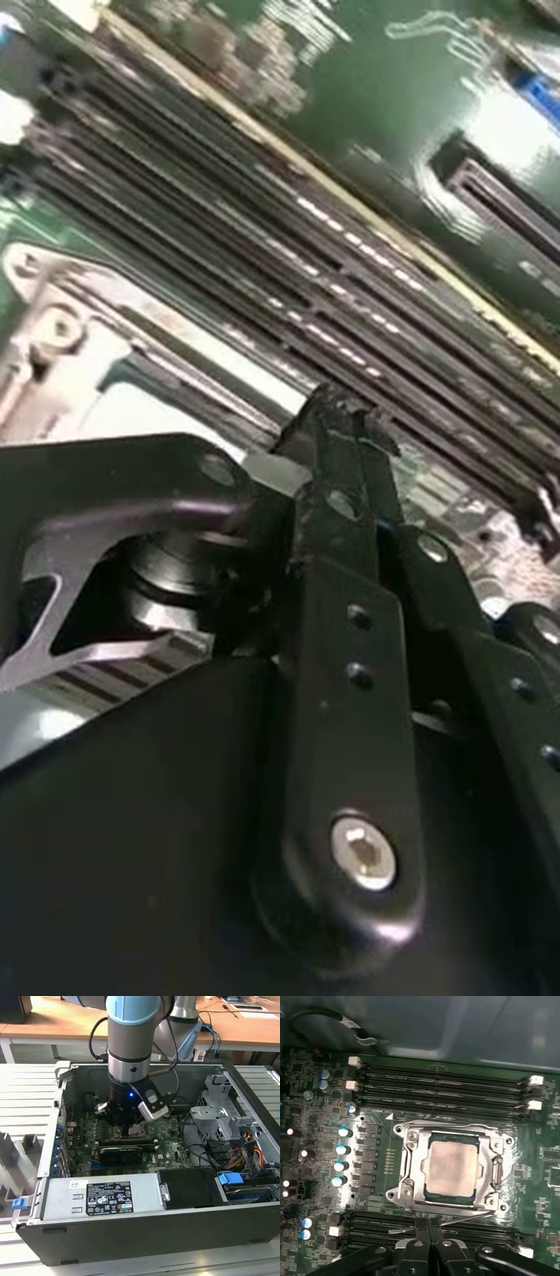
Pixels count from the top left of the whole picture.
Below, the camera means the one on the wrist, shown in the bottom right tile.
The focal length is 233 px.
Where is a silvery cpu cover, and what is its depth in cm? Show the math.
Pixel: (415, 1162)
Edge pixels: (401, 1163), (504, 1174)
Apparent size = sqrt((504 - 401)**2 + (1174 - 1163)**2) = 104 px
Real size ~ 8.5 cm
Depth = focal length * real size / apparent size = 233 * 8.5 / 104 = 19.0 cm
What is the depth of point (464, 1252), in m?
0.11
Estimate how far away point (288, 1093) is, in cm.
19.8
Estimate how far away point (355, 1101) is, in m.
0.19
